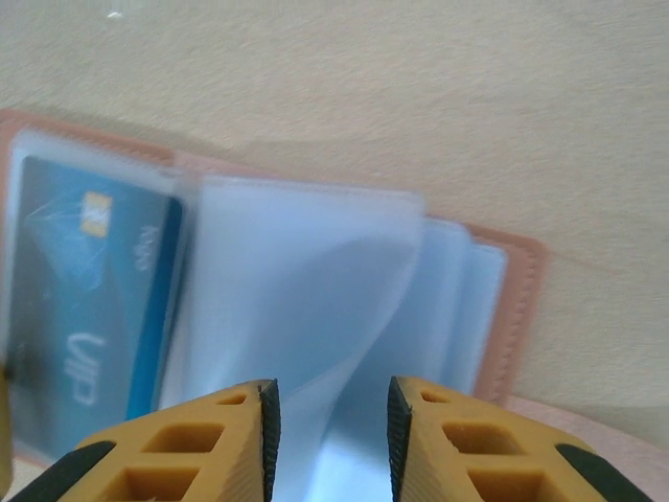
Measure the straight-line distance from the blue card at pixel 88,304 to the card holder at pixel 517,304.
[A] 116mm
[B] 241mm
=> A
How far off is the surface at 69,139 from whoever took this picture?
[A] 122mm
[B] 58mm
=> A
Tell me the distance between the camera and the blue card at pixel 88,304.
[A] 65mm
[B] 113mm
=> B
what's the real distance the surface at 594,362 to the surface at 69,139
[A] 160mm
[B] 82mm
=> A
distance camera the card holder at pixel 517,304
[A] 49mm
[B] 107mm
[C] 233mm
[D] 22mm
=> B
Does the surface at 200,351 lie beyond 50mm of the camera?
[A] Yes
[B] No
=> A
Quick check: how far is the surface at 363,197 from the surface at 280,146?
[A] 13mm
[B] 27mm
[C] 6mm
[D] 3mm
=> B
